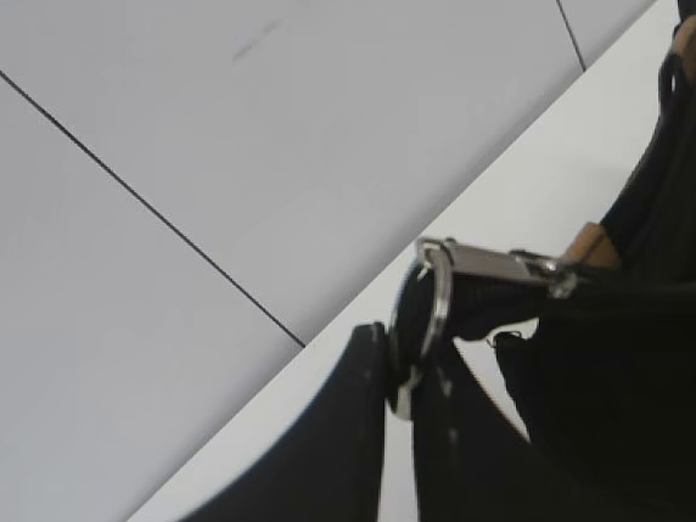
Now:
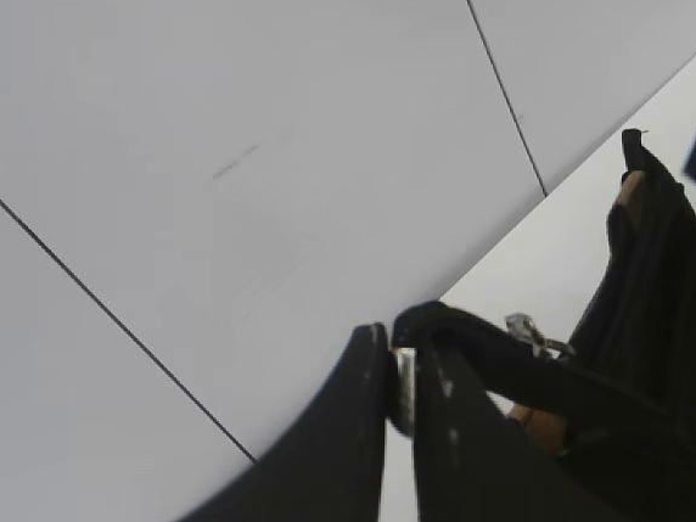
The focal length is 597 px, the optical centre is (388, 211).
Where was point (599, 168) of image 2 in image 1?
[639, 41]
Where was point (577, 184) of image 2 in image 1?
[618, 56]
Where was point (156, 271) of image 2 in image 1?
[186, 158]
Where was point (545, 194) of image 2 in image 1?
[584, 68]
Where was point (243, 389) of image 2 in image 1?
[282, 273]
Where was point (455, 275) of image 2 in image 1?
[488, 158]
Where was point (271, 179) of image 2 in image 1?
[295, 59]
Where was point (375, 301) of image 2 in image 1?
[407, 185]
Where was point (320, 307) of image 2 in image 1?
[352, 192]
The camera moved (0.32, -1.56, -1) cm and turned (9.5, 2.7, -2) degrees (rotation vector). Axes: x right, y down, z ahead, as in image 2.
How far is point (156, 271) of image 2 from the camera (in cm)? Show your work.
Same point in image 1: (186, 158)
Lens distortion: small
Without the rotation = (186, 158) rotated by (-9.5, -2.7, 2) degrees = (155, 250)
Shift in y = 250 - 271 = -21 px
Pixels from centre = 250 - 211 = 39 px
Depth = (focal length * move down - pixels from centre * move ahead) / shift = (597 * (-1.56) - 39 * (-1)) / (-21) = (-931.32 - (-39)) / (-21) = -892.32 / (-21) = 42.5 cm
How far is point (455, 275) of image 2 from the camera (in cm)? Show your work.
Same point in image 1: (488, 158)
Lens distortion: small
Without the rotation = (488, 158) rotated by (-9.5, -2.7, 2) degrees = (459, 260)
Shift in y = 260 - 275 = -15 px
Pixels from centre = 260 - 211 = 49 px
Depth = (focal length * move down - pixels from centre * move ahead) / shift = (597 * (-1.56) - 49 * (-1)) / (-15) = (-931.32 - (-49)) / (-15) = -882.32 / (-15) = 58.8 cm
